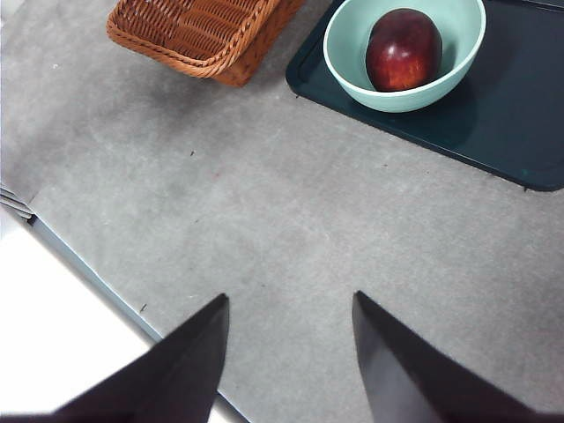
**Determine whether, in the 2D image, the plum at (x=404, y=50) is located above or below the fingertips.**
The plum at (x=404, y=50) appears above the fingertips in the 2D image.

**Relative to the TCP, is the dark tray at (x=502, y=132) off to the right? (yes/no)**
Yes.

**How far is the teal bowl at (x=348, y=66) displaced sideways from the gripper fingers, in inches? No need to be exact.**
My estimate is 2 inches to the right.

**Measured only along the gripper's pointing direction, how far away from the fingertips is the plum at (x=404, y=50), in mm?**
Still 216 millimetres.

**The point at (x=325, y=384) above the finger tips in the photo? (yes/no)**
No.

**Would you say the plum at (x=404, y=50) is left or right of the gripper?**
Right, judging by the image.

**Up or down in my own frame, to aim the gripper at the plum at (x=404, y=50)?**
The gripper should go up.

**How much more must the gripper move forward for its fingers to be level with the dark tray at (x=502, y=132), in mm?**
Something like 203 millimetres.

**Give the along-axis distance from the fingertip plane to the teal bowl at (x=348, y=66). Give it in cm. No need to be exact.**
Around 25 centimetres to go.

